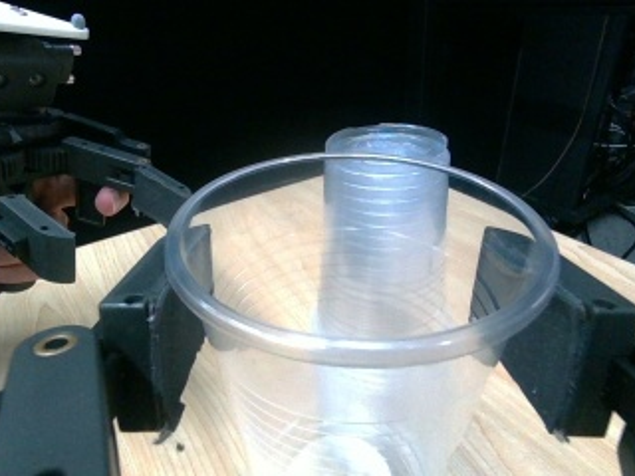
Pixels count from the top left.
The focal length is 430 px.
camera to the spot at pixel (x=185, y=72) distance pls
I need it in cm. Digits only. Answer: 95.7
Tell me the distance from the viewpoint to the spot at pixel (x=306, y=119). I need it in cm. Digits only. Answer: 121.8
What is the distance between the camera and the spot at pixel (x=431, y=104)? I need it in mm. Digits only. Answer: 1423
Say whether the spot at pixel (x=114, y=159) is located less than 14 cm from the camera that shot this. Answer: No.
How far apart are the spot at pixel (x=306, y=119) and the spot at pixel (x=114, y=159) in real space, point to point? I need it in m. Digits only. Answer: 1.036
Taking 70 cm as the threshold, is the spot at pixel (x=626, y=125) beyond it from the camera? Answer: Yes.
